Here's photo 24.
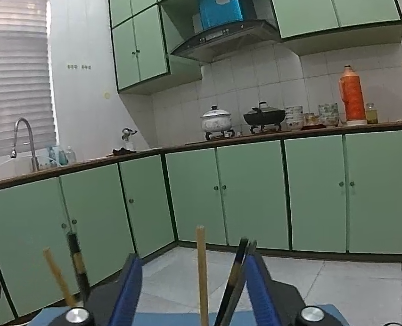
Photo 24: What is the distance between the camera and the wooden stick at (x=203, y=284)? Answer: approximately 0.2 m
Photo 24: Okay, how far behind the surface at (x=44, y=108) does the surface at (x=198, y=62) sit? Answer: approximately 0.5 m
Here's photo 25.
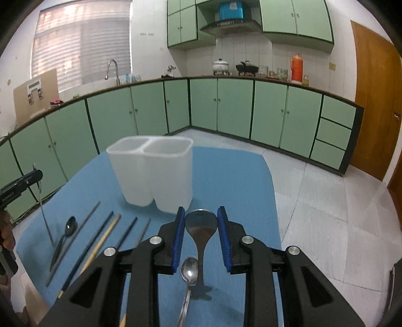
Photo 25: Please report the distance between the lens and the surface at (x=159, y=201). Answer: approximately 0.3 m
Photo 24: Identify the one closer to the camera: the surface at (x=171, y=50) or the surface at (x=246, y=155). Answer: the surface at (x=246, y=155)
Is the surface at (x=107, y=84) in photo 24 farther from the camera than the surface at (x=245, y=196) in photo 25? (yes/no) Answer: yes
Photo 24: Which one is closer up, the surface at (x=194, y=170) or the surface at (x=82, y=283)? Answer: the surface at (x=82, y=283)
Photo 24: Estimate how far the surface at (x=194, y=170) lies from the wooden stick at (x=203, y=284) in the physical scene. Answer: approximately 1.8 m
